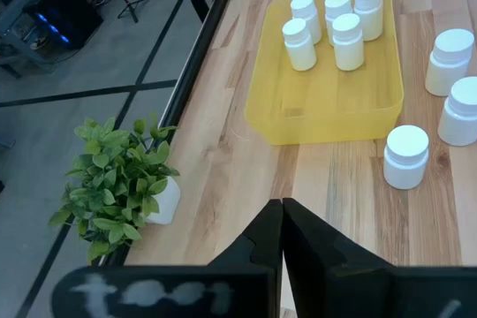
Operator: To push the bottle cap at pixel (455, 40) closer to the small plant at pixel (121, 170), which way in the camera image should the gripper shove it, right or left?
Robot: left
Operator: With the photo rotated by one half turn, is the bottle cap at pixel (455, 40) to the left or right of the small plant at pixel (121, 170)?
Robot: left
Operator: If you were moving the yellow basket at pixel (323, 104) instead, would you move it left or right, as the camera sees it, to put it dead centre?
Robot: left
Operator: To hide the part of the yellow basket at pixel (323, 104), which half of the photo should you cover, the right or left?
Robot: right
